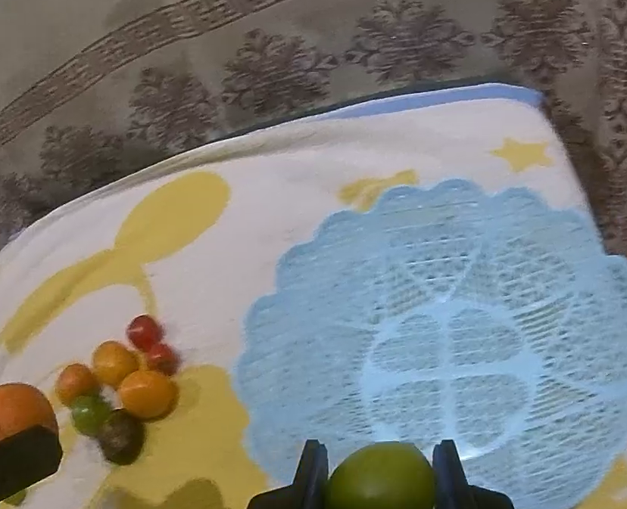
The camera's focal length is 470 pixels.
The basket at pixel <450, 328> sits 27.3 centimetres from the camera.
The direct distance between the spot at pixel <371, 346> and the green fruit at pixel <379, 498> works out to 19.2 centimetres.
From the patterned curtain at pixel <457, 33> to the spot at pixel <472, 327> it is 35.8 centimetres.
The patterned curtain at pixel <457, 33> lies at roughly 46.2 centimetres from the camera.
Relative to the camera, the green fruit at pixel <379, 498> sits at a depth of 9.4 centimetres.
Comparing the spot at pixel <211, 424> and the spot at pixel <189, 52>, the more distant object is the spot at pixel <189, 52>.
